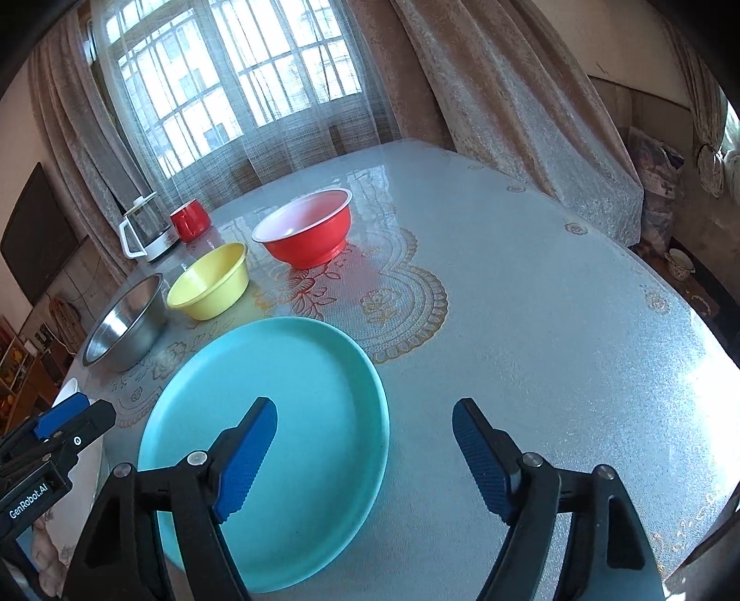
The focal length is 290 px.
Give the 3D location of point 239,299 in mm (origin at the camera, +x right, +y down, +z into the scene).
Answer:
(-140, -26, 298)

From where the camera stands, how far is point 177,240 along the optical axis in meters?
0.65

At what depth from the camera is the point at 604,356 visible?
0.434 feet

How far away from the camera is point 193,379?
0.713 ft

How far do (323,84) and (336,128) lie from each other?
19.3 cm

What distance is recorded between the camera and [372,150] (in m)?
0.68

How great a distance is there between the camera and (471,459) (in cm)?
8.6

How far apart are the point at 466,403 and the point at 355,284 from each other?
0.17 metres

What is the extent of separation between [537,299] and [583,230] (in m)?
0.14

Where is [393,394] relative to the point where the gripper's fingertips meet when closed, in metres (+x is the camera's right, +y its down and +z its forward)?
(0.016, 0.006, 0.036)

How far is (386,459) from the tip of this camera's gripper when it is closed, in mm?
31

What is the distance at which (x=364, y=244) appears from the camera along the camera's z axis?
0.982 ft

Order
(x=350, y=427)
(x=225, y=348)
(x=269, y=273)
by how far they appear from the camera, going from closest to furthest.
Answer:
1. (x=350, y=427)
2. (x=225, y=348)
3. (x=269, y=273)

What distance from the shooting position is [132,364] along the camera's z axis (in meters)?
0.27

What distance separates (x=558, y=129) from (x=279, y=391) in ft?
3.74

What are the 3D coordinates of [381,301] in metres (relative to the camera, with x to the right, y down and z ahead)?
(0.014, -0.017, 0.227)

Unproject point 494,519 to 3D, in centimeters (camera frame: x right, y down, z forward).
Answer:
(6.1, 9.2, 9.9)

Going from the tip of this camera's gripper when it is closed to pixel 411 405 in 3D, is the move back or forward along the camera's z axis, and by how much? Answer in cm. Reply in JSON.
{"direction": "forward", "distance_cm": 2.8}

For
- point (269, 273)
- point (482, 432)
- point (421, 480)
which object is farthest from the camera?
point (269, 273)

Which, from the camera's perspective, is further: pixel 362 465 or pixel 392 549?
pixel 362 465

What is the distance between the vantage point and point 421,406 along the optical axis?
154 mm

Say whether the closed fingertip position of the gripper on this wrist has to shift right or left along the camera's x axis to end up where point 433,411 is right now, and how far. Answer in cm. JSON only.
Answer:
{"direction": "right", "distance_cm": 3.8}

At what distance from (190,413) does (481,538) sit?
0.22 meters

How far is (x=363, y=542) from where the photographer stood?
0.11 meters

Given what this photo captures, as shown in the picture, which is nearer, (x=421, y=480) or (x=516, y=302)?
(x=421, y=480)

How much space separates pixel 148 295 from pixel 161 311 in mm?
75

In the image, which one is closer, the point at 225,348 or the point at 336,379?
the point at 336,379
